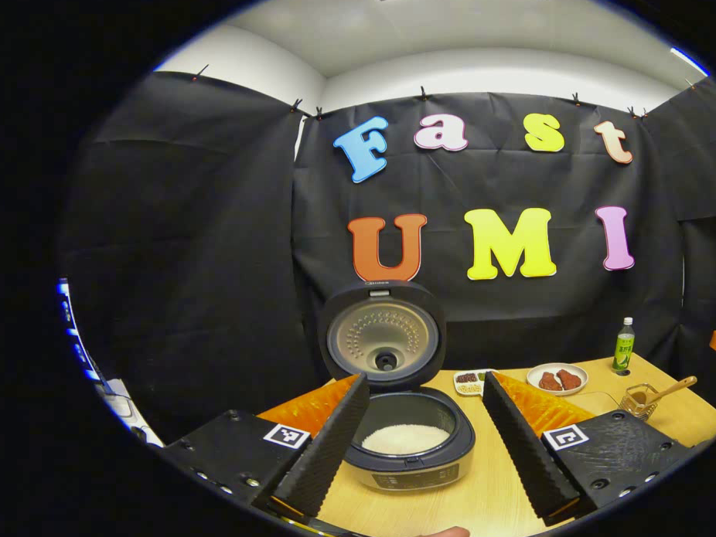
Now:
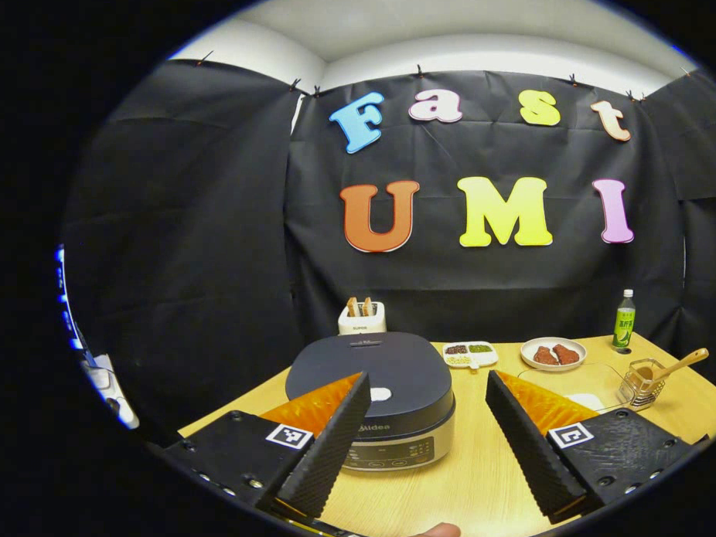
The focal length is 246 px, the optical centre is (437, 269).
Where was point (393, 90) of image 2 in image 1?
[397, 113]
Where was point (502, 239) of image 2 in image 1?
[509, 272]
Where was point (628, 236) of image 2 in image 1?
[629, 263]
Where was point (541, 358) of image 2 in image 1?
[546, 384]
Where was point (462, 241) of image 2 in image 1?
[470, 274]
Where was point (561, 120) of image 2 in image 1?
[565, 145]
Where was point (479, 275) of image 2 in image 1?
[486, 306]
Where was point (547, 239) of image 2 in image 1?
[551, 270]
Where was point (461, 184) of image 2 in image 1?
[467, 217]
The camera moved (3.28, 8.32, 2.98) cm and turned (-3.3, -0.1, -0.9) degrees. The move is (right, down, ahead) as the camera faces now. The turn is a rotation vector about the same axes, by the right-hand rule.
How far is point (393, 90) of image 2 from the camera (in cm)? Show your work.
Match in image 1: (397, 113)
Lens distortion: too large to triangulate
Estimated depth ≈ 83.7 cm
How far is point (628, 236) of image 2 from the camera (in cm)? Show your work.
Match in image 1: (629, 263)
Lens distortion: too large to triangulate
Estimated depth ≈ 75.1 cm
